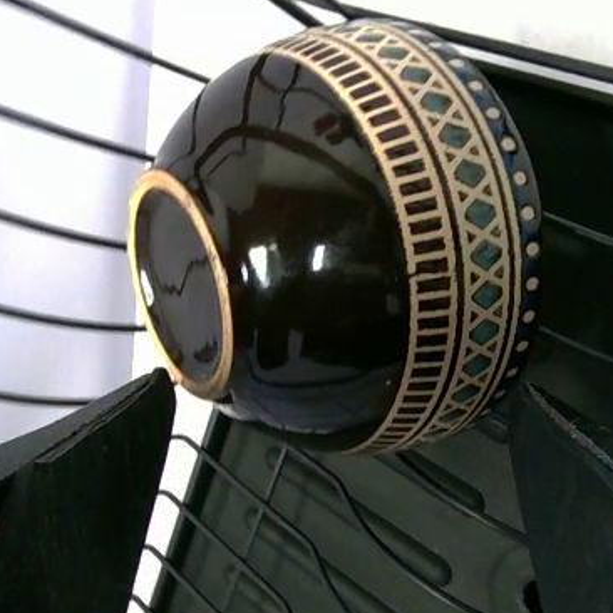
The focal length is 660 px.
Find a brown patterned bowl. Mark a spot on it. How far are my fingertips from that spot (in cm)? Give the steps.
Where the fingertips would meet: at (339, 397), depth: about 14.9 cm
Brown patterned bowl: at (344, 231), depth: about 12.3 cm
Ahead = object depth - fingertip depth = 12.3 - 14.9 = -2.6 cm
Right of the fingertips: about 0.2 cm
Down from the fingertips: about -3.4 cm
Total distance = sqrt(ahead^2 + right^2 + down^2) = sqrt((-2.6)^2 + 0.2^2 + (-3.4)^2) = 4.3 cm
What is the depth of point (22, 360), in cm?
35.4
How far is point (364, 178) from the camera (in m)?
0.123
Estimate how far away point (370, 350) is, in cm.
12.8
